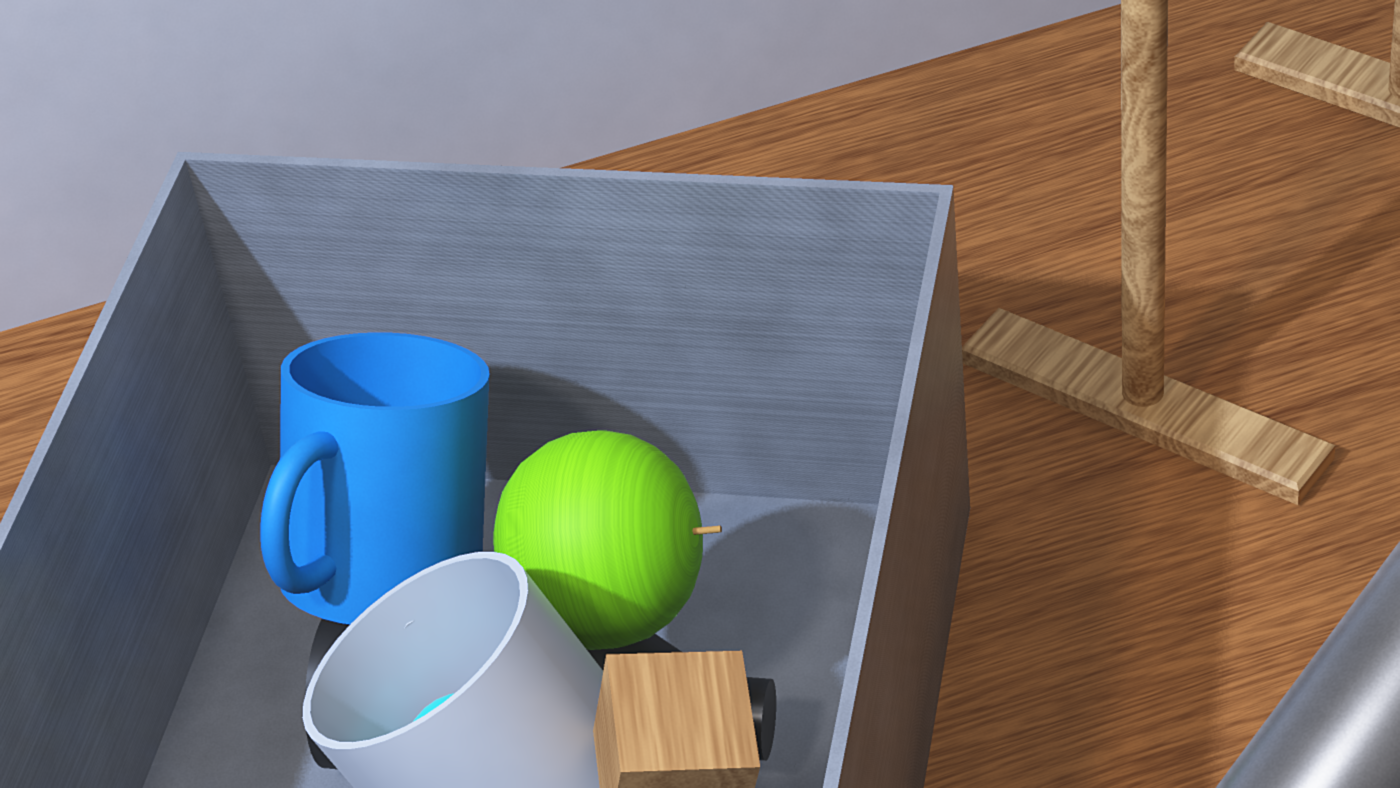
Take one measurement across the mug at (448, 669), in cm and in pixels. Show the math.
Actual span ≈ 9.8 cm
Edges: (317, 669), (601, 669)
Span in pixels = 601 − 317 = 284 px
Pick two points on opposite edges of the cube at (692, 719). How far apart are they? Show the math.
Actual span ≈ 5.3 cm
Edges: (595, 719), (752, 719)
Span in pixels = 752 − 595 = 157 px
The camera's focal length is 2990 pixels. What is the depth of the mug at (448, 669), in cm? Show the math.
Distance from the camera = focal length × actual span ÷ span in pixels = 2990 × 9.8 ÷ 284 = 103.2 cm
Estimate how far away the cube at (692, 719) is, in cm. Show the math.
Distance from the camera = focal length × actual span ÷ span in pixels = 2990 × 5.3 ÷ 157 = 100.9 cm
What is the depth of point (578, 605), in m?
1.044
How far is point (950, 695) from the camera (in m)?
1.140
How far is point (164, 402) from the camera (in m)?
1.142
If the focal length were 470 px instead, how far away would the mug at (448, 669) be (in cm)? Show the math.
Distance from the camera = focal length × actual span ÷ span in pixels = 470 × 9.8 ÷ 284 = 16.2 cm
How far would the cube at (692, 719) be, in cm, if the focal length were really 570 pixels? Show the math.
Distance from the camera = focal length × actual span ÷ span in pixels = 570 × 5.3 ÷ 157 = 19.2 cm
